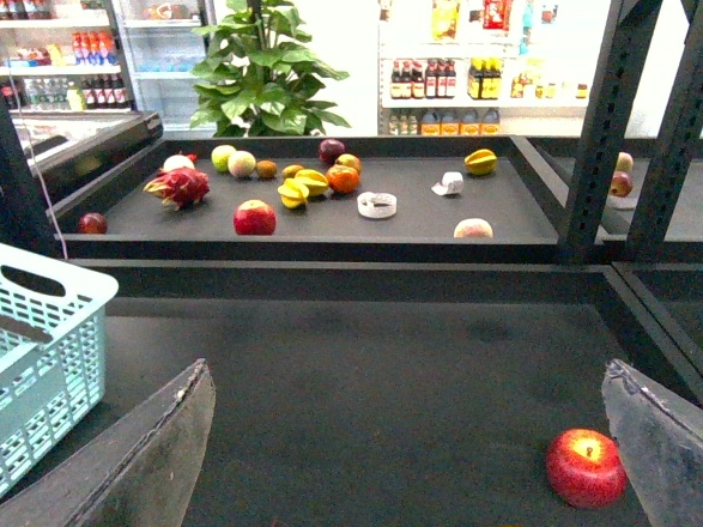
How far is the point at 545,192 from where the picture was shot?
3.780ft

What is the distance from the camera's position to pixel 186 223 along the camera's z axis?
3.775 ft

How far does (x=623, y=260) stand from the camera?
0.879 m

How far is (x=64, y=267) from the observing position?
1.944 ft

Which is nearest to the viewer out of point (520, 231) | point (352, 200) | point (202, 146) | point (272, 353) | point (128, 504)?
point (128, 504)

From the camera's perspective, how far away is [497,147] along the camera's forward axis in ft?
4.999

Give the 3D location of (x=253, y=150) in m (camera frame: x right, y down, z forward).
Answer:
(-0.325, -0.375, 1.585)

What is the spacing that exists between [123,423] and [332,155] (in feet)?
4.770

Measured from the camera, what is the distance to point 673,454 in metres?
0.078

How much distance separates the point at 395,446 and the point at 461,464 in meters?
0.082

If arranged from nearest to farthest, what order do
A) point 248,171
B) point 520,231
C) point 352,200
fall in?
1. point 520,231
2. point 352,200
3. point 248,171

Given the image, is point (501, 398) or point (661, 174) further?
point (661, 174)

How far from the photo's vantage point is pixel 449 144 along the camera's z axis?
5.024 ft

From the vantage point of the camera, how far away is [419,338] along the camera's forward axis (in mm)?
766

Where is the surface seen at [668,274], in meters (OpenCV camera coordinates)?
(0.554, 0.020, 0.816)

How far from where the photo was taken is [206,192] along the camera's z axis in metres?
1.268

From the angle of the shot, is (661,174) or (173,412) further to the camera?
(661,174)

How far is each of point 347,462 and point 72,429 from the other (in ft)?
1.174

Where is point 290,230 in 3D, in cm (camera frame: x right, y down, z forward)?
(-14.1, -7.6, 111.1)

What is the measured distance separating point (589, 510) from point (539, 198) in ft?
2.755

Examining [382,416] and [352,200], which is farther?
[352,200]

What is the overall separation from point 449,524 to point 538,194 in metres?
0.914

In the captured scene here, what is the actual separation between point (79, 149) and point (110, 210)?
0.186 metres
